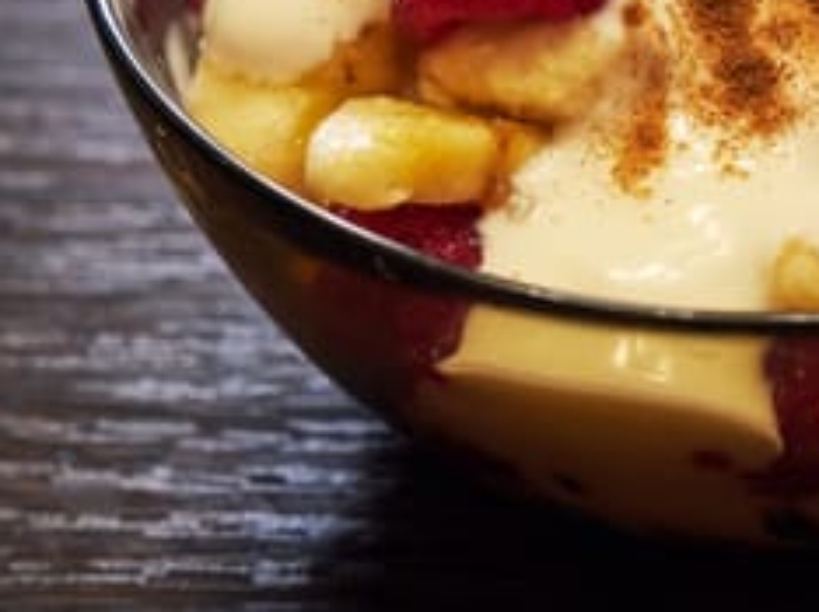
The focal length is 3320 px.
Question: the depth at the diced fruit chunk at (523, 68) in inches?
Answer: About 12.3in

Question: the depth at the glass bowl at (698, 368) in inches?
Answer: About 10.8in

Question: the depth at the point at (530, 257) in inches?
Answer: About 11.8in

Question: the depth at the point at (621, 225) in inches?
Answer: About 11.8in

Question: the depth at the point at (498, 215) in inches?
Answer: About 12.1in

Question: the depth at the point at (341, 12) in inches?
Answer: About 12.7in

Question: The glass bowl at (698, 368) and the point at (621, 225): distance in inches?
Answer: About 1.1in

